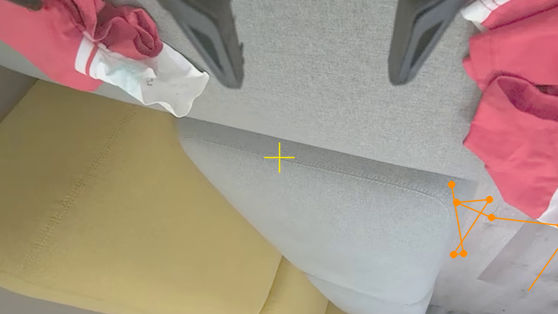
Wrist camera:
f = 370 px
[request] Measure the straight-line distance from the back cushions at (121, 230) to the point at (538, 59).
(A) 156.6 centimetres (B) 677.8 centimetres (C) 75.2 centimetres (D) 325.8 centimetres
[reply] C
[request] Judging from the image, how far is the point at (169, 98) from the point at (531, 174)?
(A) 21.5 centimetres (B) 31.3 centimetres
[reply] B
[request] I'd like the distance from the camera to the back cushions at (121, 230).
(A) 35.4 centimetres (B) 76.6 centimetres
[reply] B
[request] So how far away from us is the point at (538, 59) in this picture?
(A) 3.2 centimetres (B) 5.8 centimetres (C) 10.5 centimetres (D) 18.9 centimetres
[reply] D
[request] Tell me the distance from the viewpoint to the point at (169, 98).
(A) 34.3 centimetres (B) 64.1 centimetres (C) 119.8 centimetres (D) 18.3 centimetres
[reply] A
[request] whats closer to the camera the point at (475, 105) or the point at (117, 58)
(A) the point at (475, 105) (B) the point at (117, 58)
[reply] A
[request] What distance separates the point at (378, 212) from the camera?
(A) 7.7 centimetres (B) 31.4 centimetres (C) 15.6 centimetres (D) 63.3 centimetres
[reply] D
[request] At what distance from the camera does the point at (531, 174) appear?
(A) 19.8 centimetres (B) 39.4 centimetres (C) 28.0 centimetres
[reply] C
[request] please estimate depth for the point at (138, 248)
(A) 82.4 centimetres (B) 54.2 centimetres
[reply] A
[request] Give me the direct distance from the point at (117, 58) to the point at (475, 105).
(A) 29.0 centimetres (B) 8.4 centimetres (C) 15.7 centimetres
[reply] A
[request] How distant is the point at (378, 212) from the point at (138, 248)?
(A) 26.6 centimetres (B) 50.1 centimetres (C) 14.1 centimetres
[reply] B
